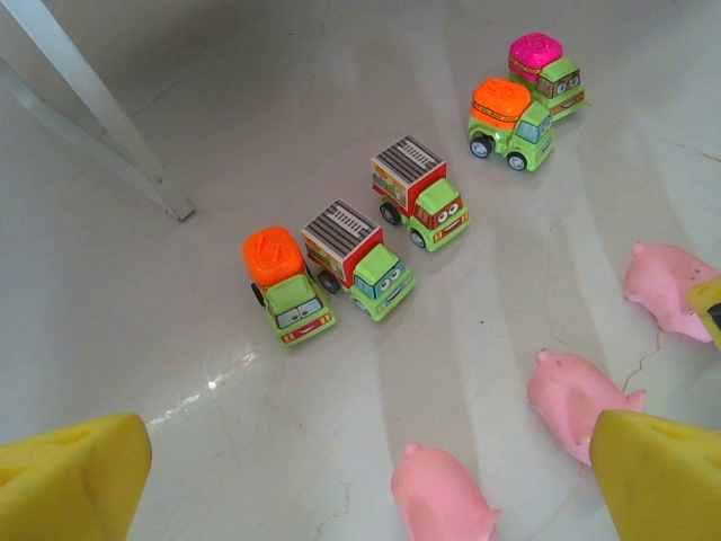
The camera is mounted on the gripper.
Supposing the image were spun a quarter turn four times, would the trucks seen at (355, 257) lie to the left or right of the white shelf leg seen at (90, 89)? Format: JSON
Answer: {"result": "right"}
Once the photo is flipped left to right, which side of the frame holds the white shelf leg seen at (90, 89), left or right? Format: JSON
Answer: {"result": "right"}
